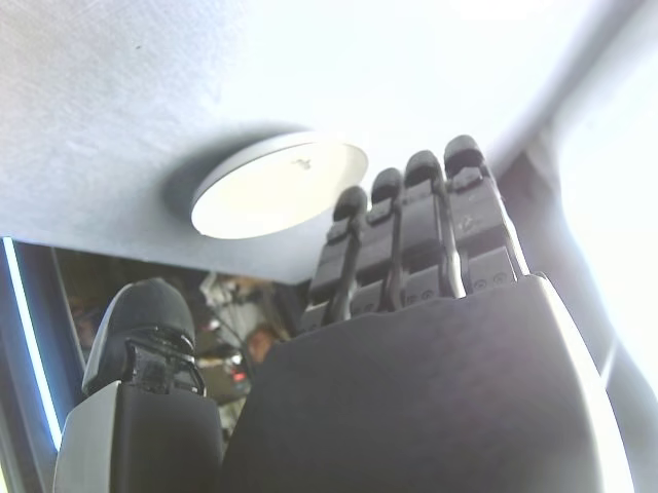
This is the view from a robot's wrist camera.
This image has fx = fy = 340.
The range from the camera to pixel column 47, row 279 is 550 millimetres.
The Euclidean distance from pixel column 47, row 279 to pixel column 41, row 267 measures 24 millimetres.
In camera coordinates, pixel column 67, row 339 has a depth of 531 millimetres.
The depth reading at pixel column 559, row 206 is 639 millimetres.
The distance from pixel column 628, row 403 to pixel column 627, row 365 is 75 millimetres.
